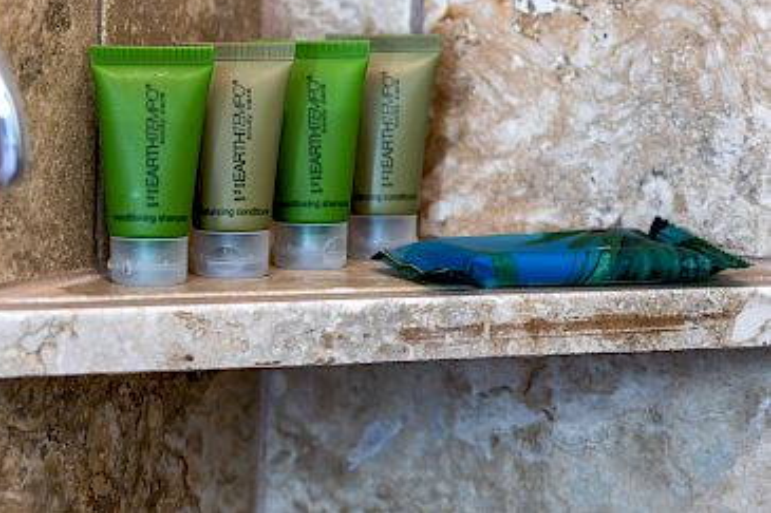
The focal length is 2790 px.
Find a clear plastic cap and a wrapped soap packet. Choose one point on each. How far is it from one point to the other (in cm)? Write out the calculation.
Clear plastic cap: at (231, 254), depth ≈ 92.3 cm
Wrapped soap packet: at (567, 260), depth ≈ 92.3 cm
Offset across the image ≈ 11.1 cm
Depth offset = 92.3 − 92.3 = 0.0 cm
Total distance = √(offset across the image² + depth offset²) = √(11.1² + 0.0²) = 11.1 cm
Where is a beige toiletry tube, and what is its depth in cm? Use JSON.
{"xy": [239, 159], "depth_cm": 91.6}
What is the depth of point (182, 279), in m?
0.91
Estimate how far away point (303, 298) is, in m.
0.90
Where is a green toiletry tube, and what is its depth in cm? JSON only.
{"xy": [151, 155], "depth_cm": 89.4}
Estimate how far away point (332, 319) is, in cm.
89.1
